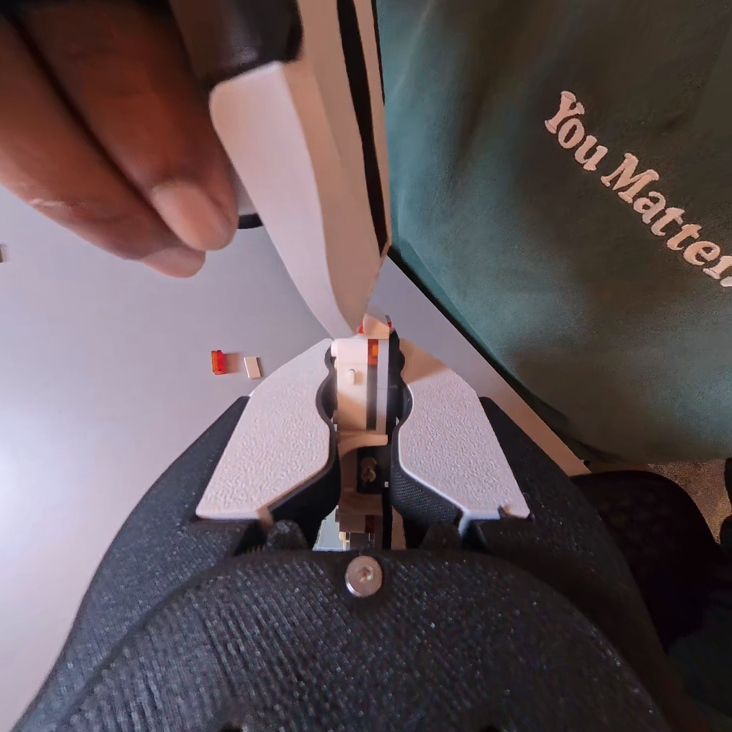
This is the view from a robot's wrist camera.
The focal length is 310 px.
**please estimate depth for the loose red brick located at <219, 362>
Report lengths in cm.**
Roughly 21.9 cm.

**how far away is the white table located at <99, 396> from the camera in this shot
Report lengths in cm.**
The depth is 20.4 cm.

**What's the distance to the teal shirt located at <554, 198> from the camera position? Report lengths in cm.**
Roughly 18.0 cm.

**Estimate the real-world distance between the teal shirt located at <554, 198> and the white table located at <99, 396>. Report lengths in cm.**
31.2 cm or so.

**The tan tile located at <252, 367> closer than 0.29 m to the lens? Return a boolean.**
True

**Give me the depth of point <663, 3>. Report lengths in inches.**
Somewhere near 5.0 in.

